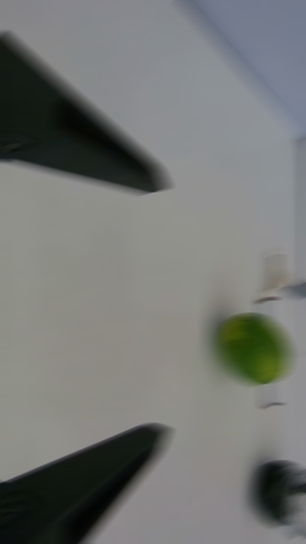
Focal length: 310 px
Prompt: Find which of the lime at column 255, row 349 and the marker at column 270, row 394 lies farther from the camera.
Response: the marker

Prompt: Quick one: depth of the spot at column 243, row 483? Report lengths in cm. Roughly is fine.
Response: 37 cm

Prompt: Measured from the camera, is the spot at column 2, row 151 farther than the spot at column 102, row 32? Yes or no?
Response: no

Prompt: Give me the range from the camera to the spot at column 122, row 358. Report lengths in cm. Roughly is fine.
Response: 23 cm

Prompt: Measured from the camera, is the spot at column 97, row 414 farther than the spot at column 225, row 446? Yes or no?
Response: no

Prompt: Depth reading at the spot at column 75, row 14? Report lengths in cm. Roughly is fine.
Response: 22 cm

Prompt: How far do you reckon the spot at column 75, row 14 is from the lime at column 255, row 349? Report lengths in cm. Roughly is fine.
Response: 31 cm

